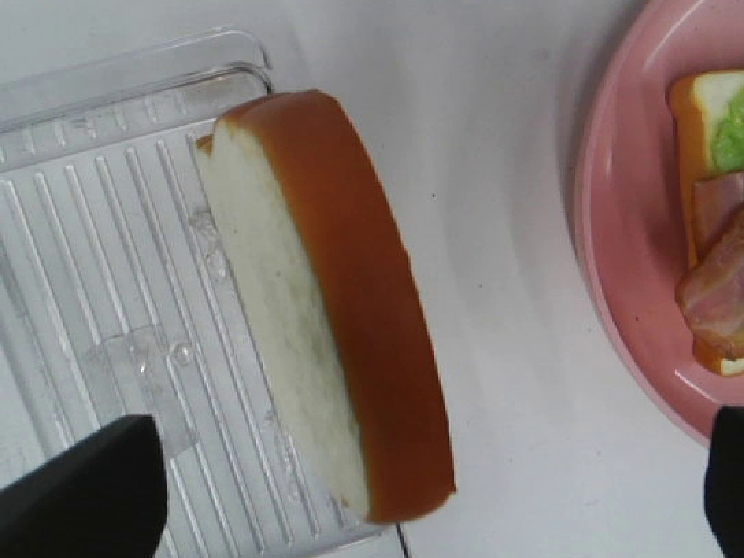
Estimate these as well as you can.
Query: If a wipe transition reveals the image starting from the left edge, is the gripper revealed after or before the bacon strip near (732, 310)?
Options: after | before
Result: before
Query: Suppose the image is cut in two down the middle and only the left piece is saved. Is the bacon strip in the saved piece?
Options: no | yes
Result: no
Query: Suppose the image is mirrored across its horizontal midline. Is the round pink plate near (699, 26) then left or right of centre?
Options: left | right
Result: right
